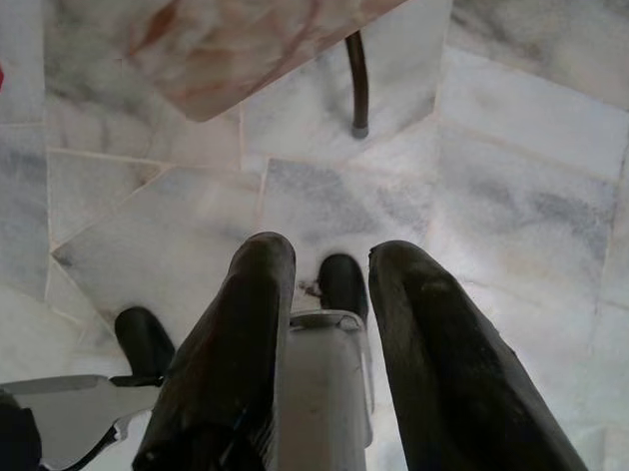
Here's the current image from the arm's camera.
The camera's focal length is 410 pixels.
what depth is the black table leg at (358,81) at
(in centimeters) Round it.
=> ~52 cm.
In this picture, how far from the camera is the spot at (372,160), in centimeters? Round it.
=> ~64 cm.
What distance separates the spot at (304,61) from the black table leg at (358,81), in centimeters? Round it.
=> ~16 cm.
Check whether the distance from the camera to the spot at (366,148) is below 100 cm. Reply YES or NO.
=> YES.
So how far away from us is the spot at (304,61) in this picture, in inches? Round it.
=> ~15 in.
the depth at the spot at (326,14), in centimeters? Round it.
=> ~32 cm.
